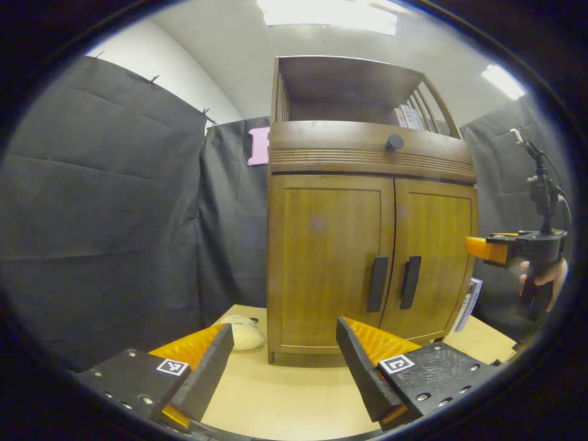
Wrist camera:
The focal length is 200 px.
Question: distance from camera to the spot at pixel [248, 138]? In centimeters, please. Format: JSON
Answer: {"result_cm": 112}

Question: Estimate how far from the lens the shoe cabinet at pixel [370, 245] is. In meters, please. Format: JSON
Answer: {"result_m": 0.43}

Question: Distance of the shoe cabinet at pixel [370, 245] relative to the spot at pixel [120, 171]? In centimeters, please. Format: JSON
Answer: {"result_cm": 97}

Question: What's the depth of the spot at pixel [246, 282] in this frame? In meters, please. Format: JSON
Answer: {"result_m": 0.98}

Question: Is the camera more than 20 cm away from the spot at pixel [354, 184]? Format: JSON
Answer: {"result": true}

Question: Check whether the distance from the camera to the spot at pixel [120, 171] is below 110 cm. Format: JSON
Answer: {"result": true}

